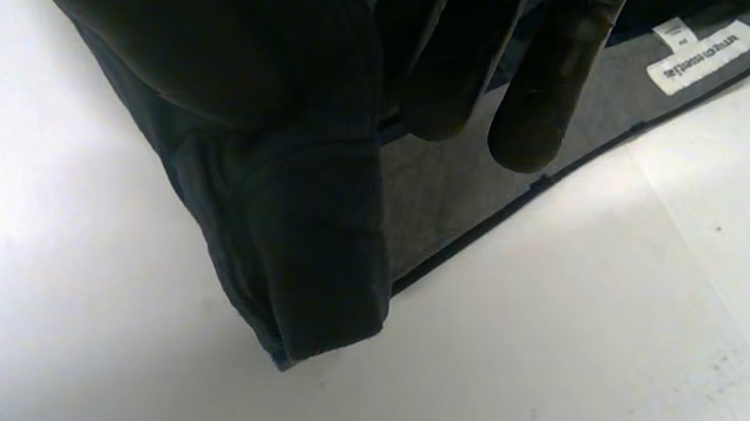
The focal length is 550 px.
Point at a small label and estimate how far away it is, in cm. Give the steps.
Pixel: (674, 32)
Endpoints: (664, 23), (689, 47)
Apparent size = √((689 − 664)² + (47 − 23)²) = 35 px
Actual size ≈ 1.7 cm
Distance = focal length × actual size / apparent size = 550 × 1.7 / 35 = 26.7 cm
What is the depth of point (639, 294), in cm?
19.7
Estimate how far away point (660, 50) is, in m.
0.27
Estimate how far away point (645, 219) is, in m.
0.22
